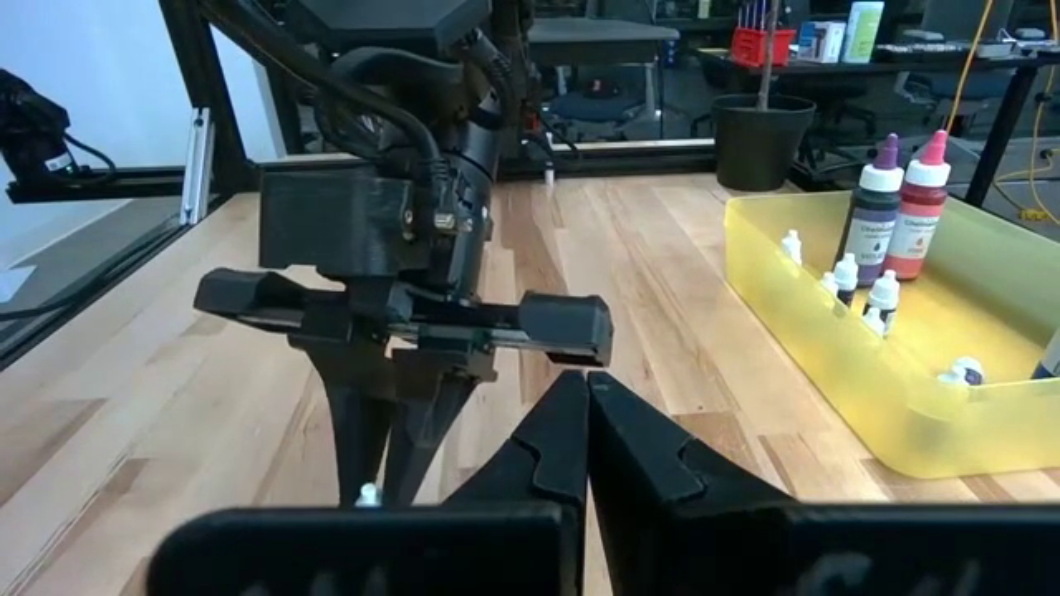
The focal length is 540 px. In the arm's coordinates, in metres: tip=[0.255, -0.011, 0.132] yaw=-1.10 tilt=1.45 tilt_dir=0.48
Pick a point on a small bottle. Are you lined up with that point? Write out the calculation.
Small bottle: pixel (885, 288)
Spot straight below the gripper: below the image
Error right in the image ≈ 0.224 m
Error up in the image ≈ 0.242 m
Image right, in the arm's axes = (cos(yaw), sin(yaw)) = (cos(-1.10), sin(-1.10)) = (0.454, -0.891)
Image up, in the arm's axes = (-sin(yaw), cos(yaw)) = (0.891, 0.454)
Move = error right * image right + error up * image up = 0.224 * (0.454, -0.891) + 0.242 * (0.891, 0.454) = (0.317, -0.090) m
Goal = tip + move = (0.255, -0.011) + (0.317, -0.090) = (0.572, -0.101) m
Distance to move = sqrt(0.317^2 + (-0.090)^2) = 0.330 m
Lined up (within 0.02 m)? 0.330 >= 0.02, so no
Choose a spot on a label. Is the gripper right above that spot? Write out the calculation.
Label: pixel (915, 225)
Spot straight below the gripper: below the image
Error right in the image ≈ 0.289 m
Error up in the image ≈ 0.321 m
Image right, in the arm's axes = (cos(yaw), sin(yaw)) = (cos(-1.10), sin(-1.10)) = (0.454, -0.891)
Image up, in the arm's axes = (-sin(yaw), cos(yaw)) = (0.891, 0.454)
Move = error right * image right + error up * image up = 0.289 * (0.454, -0.891) + 0.321 * (0.891, 0.454) = (0.417, -0.112) m
Goal = tip + move = (0.255, -0.011) + (0.417, -0.112) = (0.672, -0.123) m
Distance to move = sqrt(0.417^2 + (-0.112)^2) = 0.432 m
Lined up (within 0.02 m)? 0.432 >= 0.02, so no
